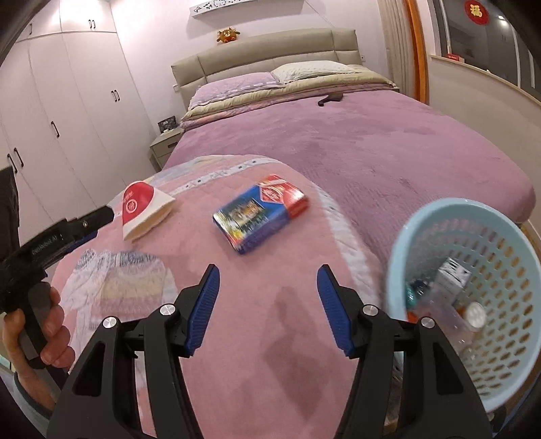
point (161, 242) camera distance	0.237 metres
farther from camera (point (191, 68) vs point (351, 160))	point (191, 68)
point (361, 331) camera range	0.066 metres
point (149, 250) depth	0.233 metres
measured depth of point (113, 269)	0.226 metres
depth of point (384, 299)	0.151 metres
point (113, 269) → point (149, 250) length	0.074 metres
